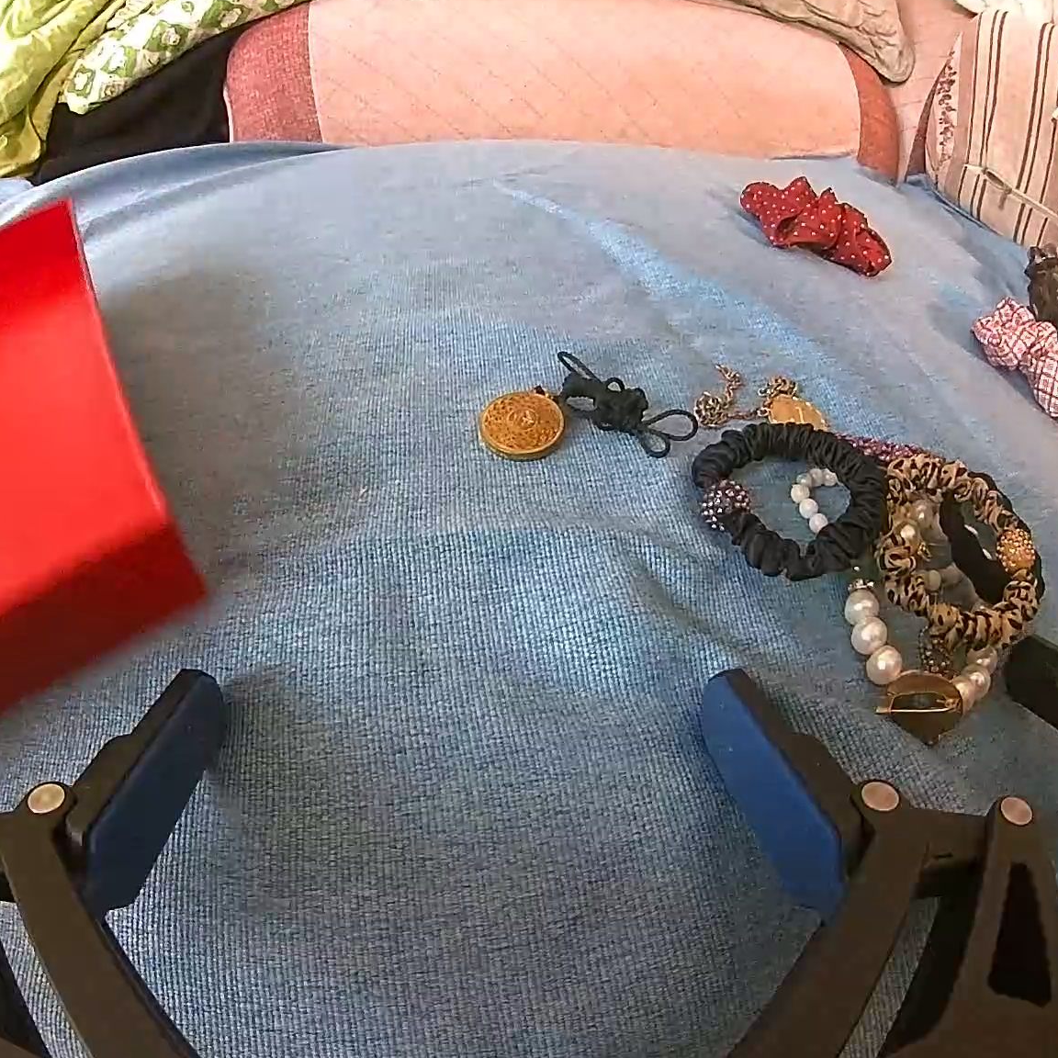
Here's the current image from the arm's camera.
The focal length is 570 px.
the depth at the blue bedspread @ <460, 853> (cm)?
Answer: 9 centimeters
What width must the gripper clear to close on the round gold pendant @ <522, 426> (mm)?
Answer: 25 millimeters
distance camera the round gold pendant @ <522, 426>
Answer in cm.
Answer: 16 centimeters
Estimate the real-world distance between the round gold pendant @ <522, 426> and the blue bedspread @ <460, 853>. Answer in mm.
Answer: 115 millimeters
